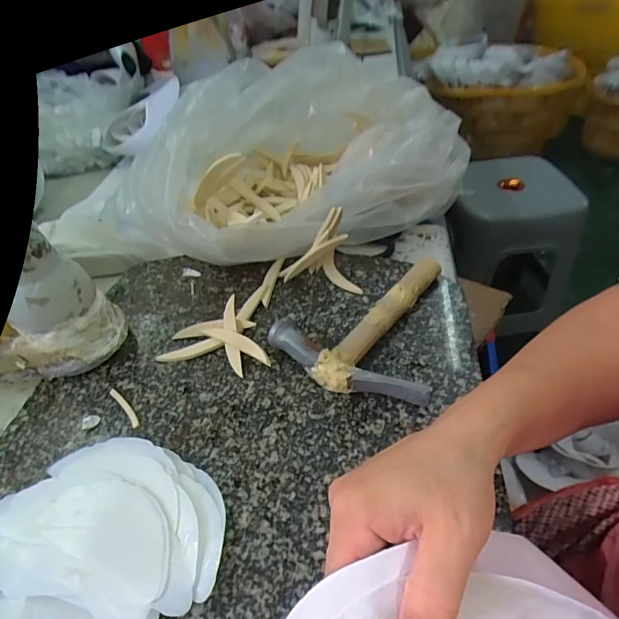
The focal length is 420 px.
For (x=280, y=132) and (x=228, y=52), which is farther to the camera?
(x=228, y=52)

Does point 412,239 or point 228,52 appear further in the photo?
point 228,52

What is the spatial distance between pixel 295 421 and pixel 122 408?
0.477 feet

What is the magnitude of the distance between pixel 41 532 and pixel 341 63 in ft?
2.059

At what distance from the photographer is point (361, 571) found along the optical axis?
0.172 meters

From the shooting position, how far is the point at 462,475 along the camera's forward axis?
0.586 ft

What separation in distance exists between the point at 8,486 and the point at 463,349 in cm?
37.4

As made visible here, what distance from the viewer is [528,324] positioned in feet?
4.144

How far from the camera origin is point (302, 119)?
0.555m

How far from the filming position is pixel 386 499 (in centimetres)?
17.5

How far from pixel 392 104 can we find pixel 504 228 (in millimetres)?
689

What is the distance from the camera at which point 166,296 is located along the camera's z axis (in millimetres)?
451

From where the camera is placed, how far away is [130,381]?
0.372 m

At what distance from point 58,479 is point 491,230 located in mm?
1088

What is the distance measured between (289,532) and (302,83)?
496 mm

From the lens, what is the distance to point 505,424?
0.668 feet

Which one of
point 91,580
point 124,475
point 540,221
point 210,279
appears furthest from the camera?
point 540,221

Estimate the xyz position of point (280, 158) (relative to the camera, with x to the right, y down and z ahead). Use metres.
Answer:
(-0.040, -0.205, 0.575)

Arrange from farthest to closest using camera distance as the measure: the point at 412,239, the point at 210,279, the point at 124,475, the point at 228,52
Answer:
1. the point at 228,52
2. the point at 412,239
3. the point at 210,279
4. the point at 124,475

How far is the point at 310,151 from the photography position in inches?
22.80

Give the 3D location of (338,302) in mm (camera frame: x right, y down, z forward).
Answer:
(29, -7, 425)

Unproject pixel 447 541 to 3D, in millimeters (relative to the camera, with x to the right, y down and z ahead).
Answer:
(53, 89, 163)

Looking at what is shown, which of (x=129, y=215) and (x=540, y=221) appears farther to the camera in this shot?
(x=540, y=221)
